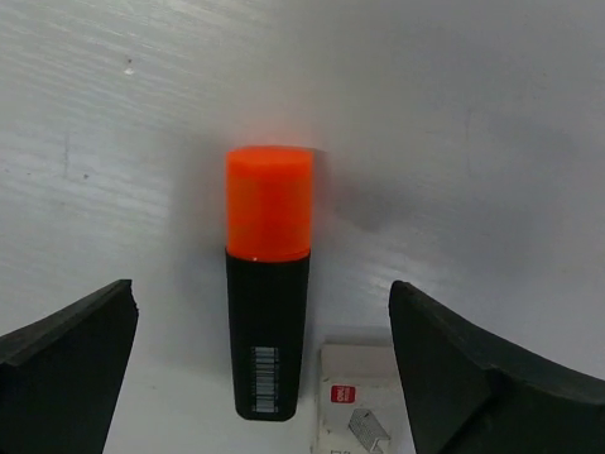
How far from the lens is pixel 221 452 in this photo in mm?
210

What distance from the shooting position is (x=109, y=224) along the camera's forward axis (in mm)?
167

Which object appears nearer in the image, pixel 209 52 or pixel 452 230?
pixel 209 52

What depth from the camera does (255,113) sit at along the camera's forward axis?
0.152 m

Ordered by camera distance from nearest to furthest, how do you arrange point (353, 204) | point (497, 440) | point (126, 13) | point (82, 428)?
point (497, 440) → point (82, 428) → point (126, 13) → point (353, 204)

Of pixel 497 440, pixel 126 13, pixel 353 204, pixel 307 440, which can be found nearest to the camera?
pixel 497 440

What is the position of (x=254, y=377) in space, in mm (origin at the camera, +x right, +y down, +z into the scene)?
(-17, 54, 178)

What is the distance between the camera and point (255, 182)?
0.145 m

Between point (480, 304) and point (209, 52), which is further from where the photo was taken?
point (480, 304)

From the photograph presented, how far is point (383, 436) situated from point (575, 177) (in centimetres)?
11.1

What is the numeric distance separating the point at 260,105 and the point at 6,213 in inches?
3.77

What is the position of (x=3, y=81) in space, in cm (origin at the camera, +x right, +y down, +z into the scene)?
(-9.2, -4.5, 14.7)

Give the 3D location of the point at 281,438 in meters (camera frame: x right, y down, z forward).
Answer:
(-0.009, 0.088, 0.206)

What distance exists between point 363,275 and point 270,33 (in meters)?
0.085

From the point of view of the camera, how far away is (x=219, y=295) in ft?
0.584

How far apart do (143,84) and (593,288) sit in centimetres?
16.6

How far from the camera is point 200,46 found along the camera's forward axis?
0.471 feet

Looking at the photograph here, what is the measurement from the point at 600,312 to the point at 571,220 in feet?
0.132

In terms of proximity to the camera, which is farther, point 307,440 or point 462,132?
point 307,440

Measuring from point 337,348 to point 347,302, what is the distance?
0.059 ft

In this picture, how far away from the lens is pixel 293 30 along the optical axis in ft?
0.466

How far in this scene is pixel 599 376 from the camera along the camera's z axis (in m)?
0.192

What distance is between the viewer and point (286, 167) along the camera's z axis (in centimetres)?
14.4
